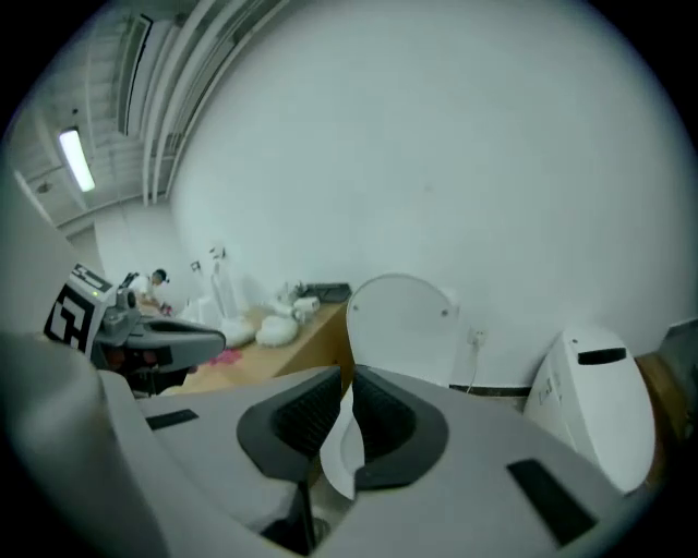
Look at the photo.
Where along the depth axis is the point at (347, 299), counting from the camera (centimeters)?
Roughly 75.1 cm.
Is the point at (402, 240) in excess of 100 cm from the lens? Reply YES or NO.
NO
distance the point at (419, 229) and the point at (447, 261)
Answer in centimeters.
The distance is about 16.3 cm.
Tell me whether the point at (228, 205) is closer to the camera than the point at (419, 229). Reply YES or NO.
NO
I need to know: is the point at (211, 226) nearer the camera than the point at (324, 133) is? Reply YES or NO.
NO
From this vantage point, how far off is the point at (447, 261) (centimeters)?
That's 57.3 cm.
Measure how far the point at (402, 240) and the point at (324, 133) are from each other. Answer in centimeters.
They're about 57.6 cm apart.
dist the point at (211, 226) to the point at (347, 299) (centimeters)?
That's roughly 162.5 cm.
